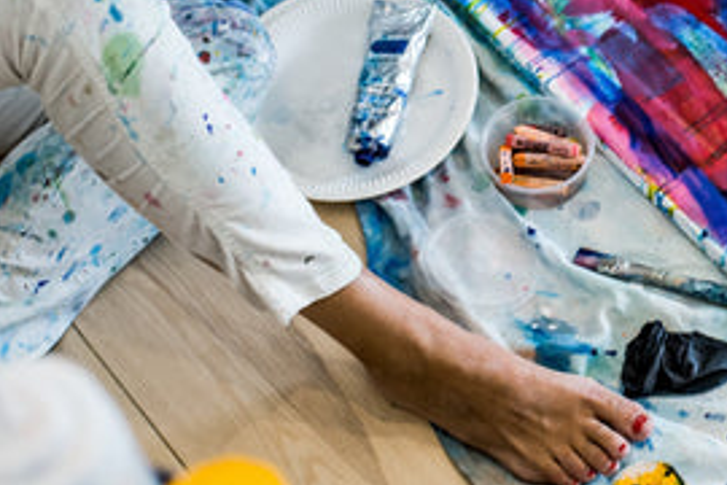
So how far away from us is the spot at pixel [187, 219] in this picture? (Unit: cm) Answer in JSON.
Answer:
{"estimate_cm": 145.9}
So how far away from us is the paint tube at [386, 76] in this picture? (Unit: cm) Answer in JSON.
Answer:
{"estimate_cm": 175.6}
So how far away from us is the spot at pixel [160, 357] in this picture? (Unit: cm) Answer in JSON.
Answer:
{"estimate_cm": 166.3}
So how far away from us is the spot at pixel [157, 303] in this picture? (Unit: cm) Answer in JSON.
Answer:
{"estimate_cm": 169.7}
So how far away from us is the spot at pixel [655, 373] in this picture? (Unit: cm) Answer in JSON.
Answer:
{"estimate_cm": 158.8}
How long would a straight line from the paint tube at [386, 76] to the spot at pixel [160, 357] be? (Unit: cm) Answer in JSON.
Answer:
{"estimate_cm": 31.6}
